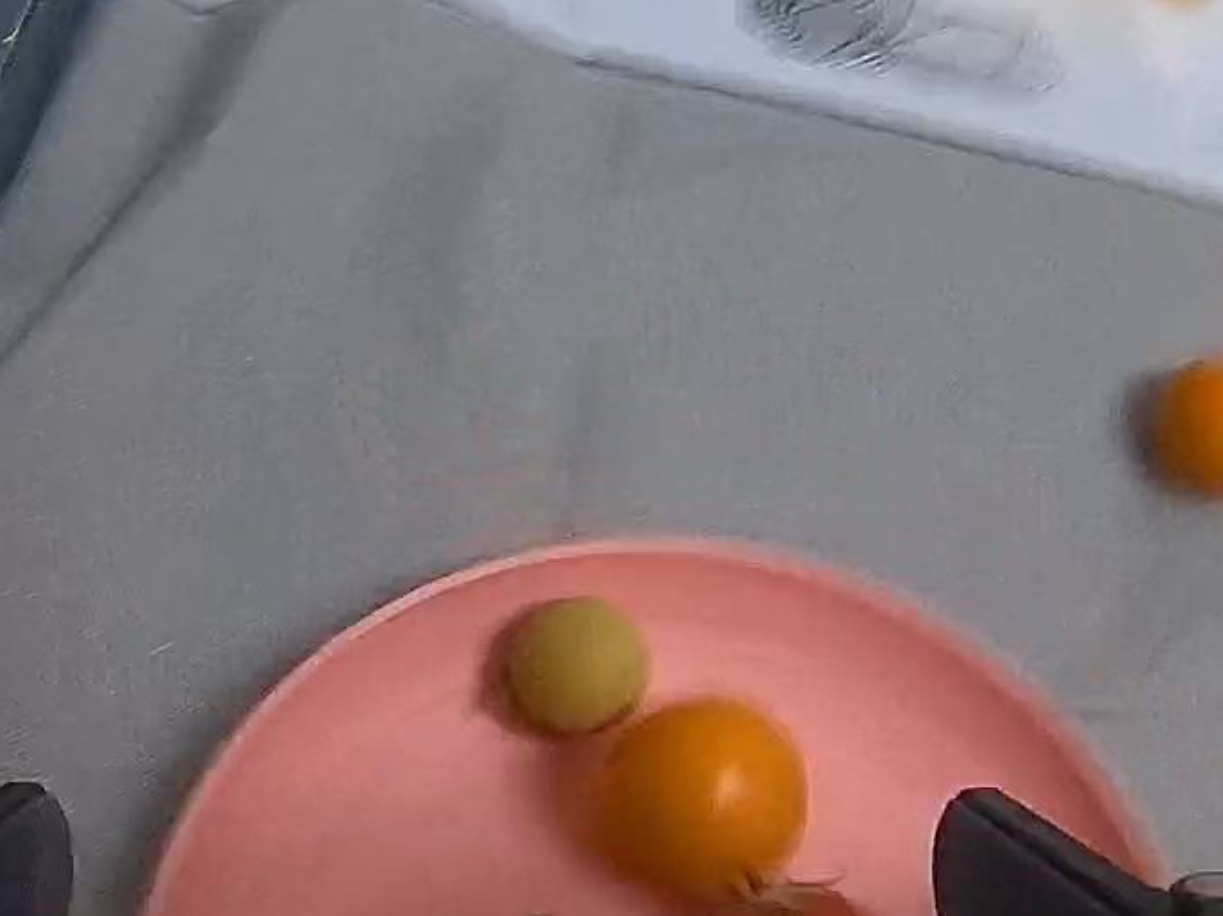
Does dragging the pink plate located at x=363, y=859 rightward take it away from the middle of the image?
Answer:
no
Suppose a sheet of paper hides the photo's right half. Would most of the pink plate located at x=363, y=859 be hidden?
Answer:
no
